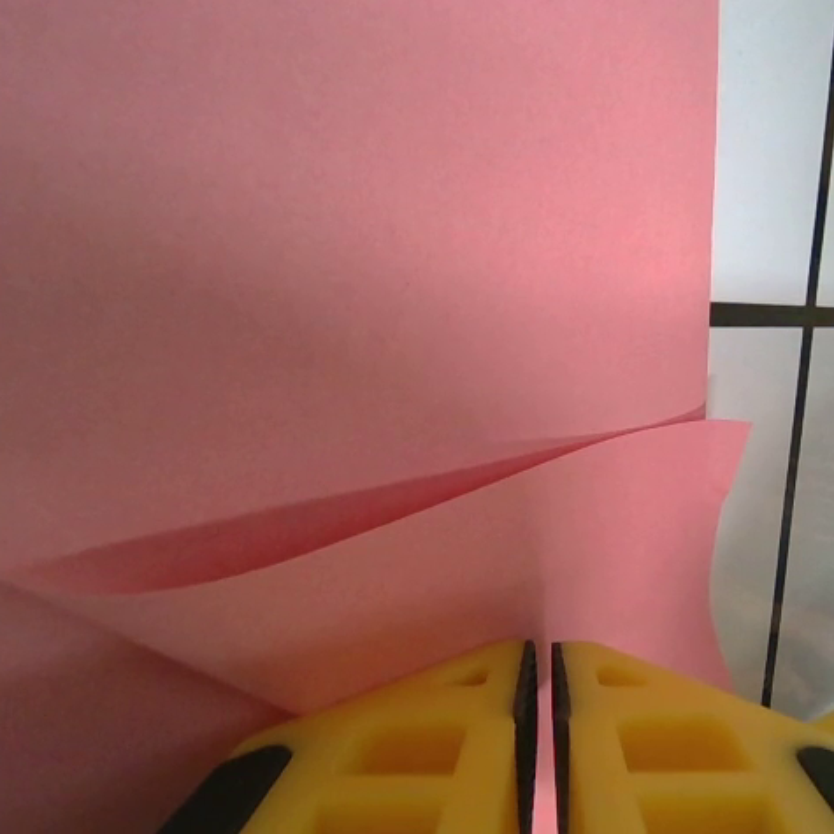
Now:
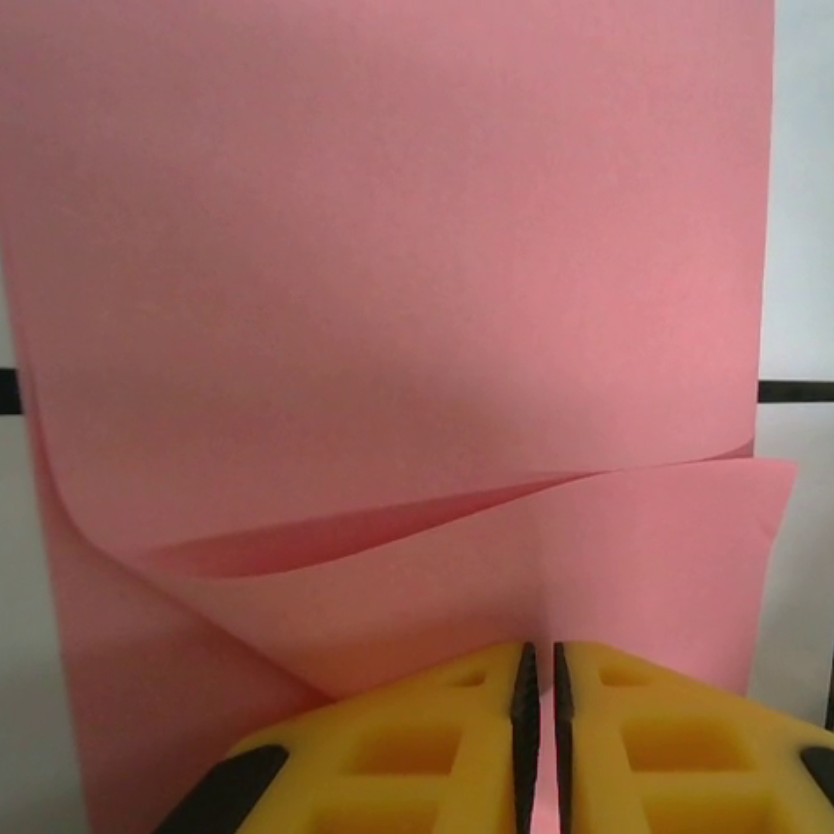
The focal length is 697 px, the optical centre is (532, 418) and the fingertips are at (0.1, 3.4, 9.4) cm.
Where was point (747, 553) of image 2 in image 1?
[701, 516]
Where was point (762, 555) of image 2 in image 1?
[715, 515]
